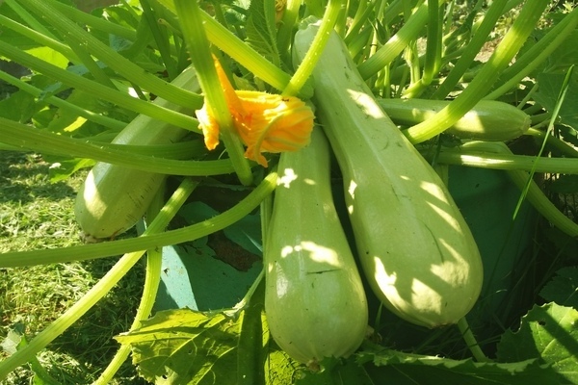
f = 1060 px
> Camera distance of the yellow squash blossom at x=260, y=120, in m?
0.920 meters.
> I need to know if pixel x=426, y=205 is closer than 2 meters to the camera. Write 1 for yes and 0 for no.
1
